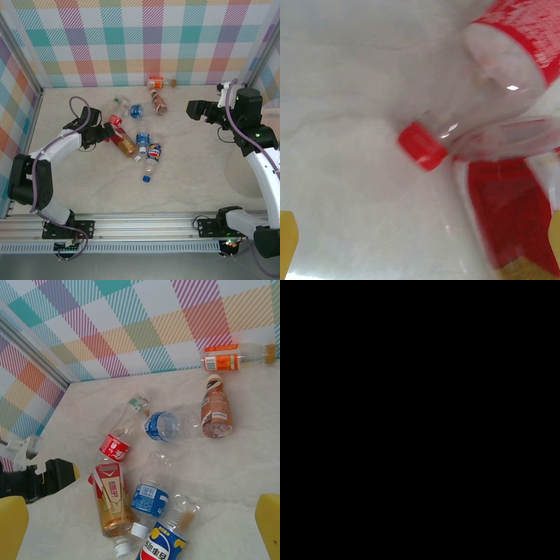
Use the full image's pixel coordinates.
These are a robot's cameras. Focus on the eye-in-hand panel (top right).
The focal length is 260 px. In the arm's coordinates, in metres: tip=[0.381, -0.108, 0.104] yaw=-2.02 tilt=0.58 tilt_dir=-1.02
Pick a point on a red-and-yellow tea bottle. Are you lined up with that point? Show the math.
Red-and-yellow tea bottle: at (514, 197)
Spot straight below the gripper: (380, 182)
Offset right in the image ~ 0.056 m
Offset up in the image ~ -0.001 m
Image right, in the arm's axes = (cos(yaw), sin(yaw)) = (cos(-2.02), sin(-2.02)) = (-0.434, -0.901)
Image up, in the arm's axes = (-sin(yaw), cos(yaw)) = (0.901, -0.434)
Move = offset right * image right + offset up * image up = 0.056 * (-0.434, -0.901) + (-0.001) * (0.901, -0.434) = (-0.025, -0.050) m
New position = tip + move = (0.381, -0.108) + (-0.025, -0.050) = (0.356, -0.158) m
Length of the move = sqrt((-0.025)**2 + (-0.050)**2) = 0.056 m
Lined up (within 0.02 m)? 0.056 >= 0.02, so no
